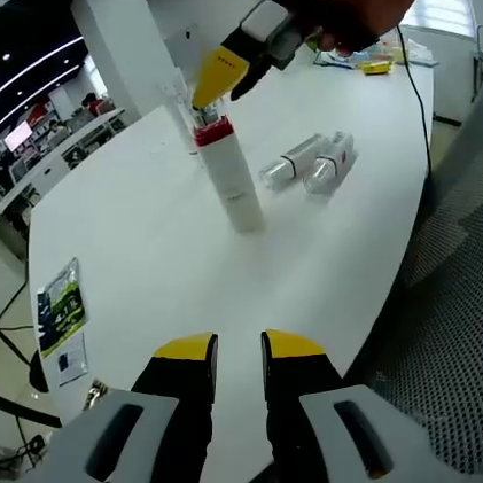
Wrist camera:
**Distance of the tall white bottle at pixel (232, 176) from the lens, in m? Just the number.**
0.234

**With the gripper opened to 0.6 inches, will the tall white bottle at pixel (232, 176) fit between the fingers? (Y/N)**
N

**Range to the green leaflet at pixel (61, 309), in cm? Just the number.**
28.3

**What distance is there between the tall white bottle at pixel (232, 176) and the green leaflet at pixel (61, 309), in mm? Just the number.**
321

